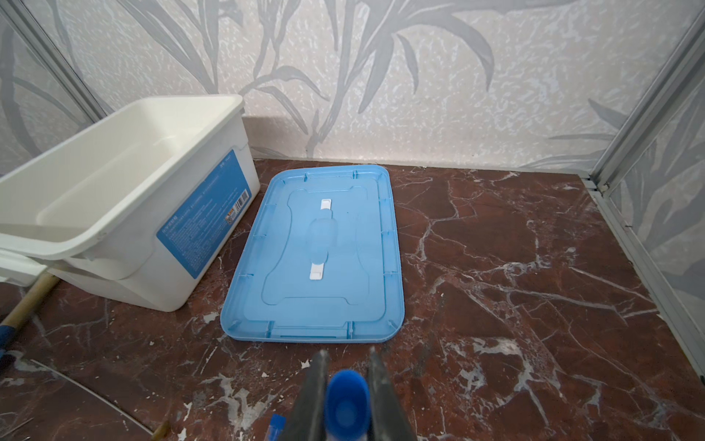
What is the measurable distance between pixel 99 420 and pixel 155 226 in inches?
8.49

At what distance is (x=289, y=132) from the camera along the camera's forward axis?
0.60 m

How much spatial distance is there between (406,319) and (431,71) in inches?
15.80

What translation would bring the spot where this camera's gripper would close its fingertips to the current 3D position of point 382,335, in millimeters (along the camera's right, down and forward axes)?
(50, 81, 213)

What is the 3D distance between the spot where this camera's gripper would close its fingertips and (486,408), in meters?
0.25

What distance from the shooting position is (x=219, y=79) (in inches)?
21.79

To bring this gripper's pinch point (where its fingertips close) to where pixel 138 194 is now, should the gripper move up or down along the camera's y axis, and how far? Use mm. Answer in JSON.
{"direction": "up", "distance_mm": 79}

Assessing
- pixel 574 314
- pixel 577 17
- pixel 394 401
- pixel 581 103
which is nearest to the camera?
pixel 394 401

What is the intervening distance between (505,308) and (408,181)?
0.27 meters

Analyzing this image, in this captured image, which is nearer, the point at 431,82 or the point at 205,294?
the point at 205,294

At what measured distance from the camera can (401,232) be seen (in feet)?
1.37

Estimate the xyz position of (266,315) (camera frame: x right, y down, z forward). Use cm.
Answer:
(-10.5, 11.9, 33.9)

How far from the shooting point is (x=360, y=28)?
431 mm

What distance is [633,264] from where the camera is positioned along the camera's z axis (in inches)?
13.28

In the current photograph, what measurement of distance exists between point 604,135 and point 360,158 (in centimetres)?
45.6

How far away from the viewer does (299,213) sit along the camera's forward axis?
46.2 centimetres

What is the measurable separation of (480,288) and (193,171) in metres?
0.42

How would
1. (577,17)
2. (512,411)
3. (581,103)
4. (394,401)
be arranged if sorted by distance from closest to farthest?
1. (394,401)
2. (512,411)
3. (577,17)
4. (581,103)

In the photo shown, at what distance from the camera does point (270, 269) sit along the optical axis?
0.39 meters

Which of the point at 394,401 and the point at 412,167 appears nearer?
the point at 394,401

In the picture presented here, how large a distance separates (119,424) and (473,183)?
0.61 meters

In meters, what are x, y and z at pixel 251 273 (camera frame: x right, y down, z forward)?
(-0.143, 0.075, 0.386)

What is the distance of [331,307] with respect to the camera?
0.34 meters

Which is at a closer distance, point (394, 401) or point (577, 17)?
point (394, 401)

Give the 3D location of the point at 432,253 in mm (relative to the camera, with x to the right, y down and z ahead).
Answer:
(138, 45, 384)

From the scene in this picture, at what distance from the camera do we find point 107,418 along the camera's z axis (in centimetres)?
28.4

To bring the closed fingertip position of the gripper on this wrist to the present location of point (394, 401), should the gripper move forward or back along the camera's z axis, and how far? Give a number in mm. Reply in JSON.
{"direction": "back", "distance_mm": 24}
